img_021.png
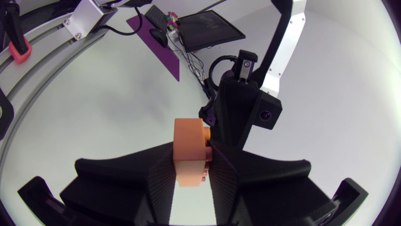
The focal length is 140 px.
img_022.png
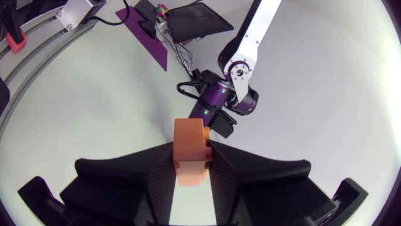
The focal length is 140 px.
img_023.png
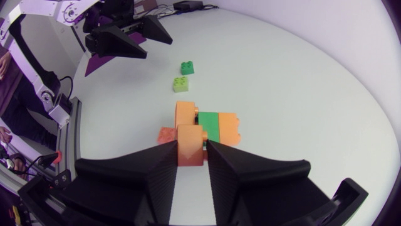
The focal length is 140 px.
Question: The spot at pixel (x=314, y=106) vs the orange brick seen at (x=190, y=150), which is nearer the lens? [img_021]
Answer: The orange brick seen at (x=190, y=150) is in front.

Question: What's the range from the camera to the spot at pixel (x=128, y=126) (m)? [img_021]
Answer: Somewhere near 0.252 m.

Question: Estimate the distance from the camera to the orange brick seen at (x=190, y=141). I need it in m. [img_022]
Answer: That's 0.115 m.

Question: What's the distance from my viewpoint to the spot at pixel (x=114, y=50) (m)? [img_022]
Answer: I'd say 0.324 m.

